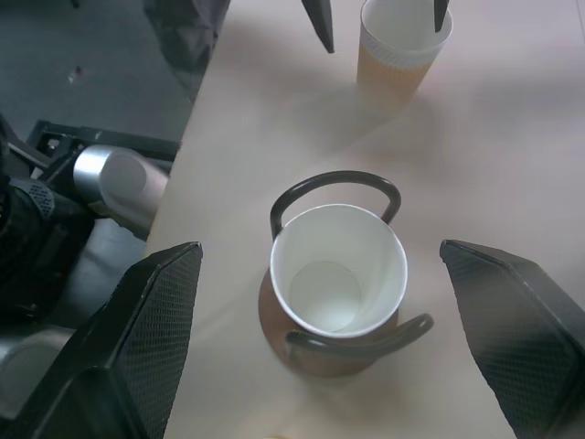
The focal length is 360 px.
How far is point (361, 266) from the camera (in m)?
0.259
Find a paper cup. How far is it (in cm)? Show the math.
Pixel: (400, 45)
Opposite edges: (359, 53), (434, 57)
Span in the image = sqrt((434 - 359)**2 + (57 - 53)**2) = 75 px
True span ~ 6.0 cm
Distance = focal length * true span / span in the image = 360 * 6.0 / 75 = 28.8 cm
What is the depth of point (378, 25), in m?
0.310
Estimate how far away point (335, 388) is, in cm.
25.0
